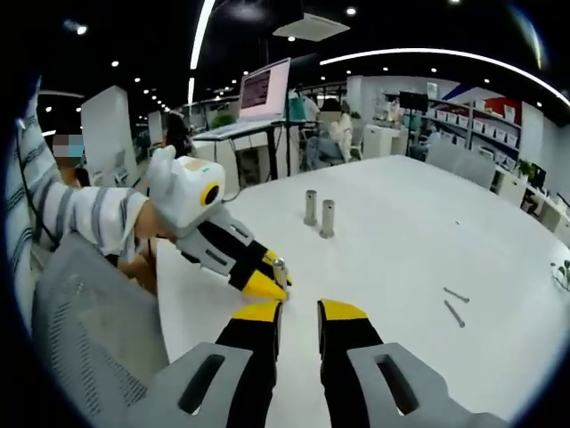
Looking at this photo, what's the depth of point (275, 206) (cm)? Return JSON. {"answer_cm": 43.0}
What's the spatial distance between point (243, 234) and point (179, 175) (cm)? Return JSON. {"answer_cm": 10.6}
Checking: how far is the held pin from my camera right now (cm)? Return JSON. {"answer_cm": 19.4}
